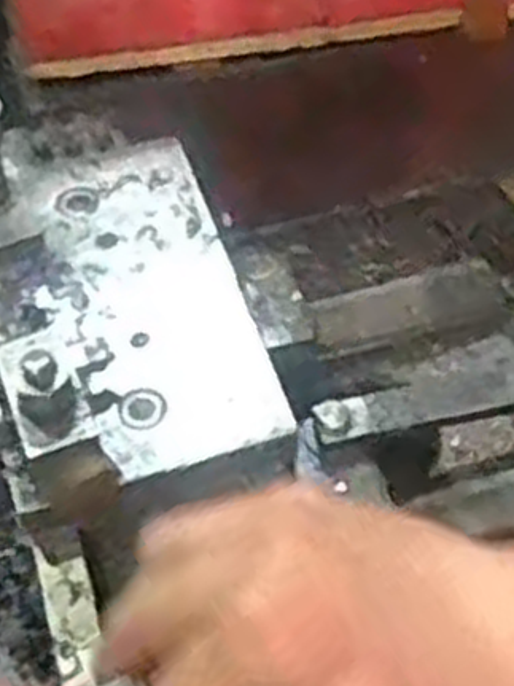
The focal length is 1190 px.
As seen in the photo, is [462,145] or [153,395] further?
[462,145]

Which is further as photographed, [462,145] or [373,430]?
[462,145]

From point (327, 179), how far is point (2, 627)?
1.355ft

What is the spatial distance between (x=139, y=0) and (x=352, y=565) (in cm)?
39.7

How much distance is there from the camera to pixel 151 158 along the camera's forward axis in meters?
0.573

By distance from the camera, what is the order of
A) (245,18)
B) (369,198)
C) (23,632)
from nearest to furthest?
1. (23,632)
2. (245,18)
3. (369,198)

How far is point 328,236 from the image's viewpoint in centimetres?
82.7

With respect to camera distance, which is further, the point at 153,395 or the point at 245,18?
the point at 245,18

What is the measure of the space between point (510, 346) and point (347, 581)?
1.205ft

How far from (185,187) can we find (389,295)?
13.2 cm

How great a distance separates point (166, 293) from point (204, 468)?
0.087 meters

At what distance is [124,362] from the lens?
50.5 centimetres

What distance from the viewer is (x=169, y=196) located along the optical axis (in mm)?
558

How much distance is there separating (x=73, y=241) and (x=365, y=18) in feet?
0.755

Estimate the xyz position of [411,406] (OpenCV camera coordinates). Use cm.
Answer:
(7.1, 2.9, 55.2)

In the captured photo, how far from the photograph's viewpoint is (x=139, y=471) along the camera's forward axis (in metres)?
0.476

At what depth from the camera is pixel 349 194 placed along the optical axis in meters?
0.816

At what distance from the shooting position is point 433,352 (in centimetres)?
63.2

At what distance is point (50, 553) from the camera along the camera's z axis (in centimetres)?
47.6

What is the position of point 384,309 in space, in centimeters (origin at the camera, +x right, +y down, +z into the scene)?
(6.7, -1.8, 62.8)

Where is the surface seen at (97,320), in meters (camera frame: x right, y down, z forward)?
(-0.069, -0.010, 0.520)

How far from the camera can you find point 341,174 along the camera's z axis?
809 millimetres

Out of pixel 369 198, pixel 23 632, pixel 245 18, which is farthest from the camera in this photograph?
pixel 369 198
